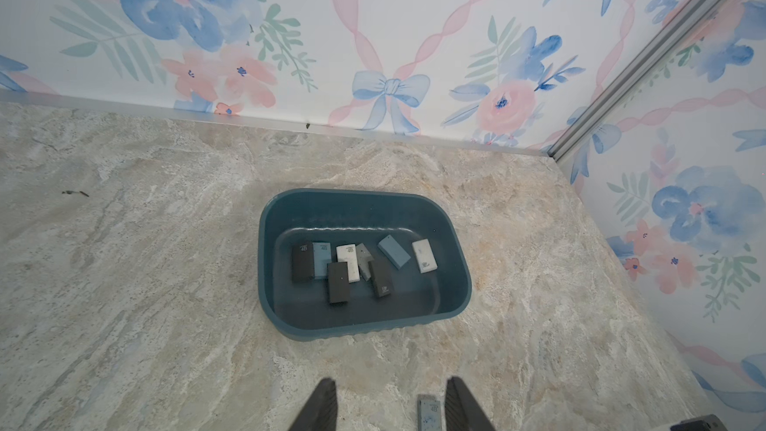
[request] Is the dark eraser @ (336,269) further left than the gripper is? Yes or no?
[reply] Yes.
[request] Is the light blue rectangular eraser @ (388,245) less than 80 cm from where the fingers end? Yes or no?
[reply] Yes.
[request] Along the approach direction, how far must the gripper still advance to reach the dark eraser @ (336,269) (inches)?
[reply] Roughly 9.1 in.
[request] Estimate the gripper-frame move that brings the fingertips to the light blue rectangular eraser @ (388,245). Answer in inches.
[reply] 0.3 in to the left, then 5.1 in down, then 11.7 in forward.
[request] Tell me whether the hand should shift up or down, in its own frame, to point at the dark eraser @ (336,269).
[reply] Down.
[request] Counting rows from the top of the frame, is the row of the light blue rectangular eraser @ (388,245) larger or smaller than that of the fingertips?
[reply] Smaller.
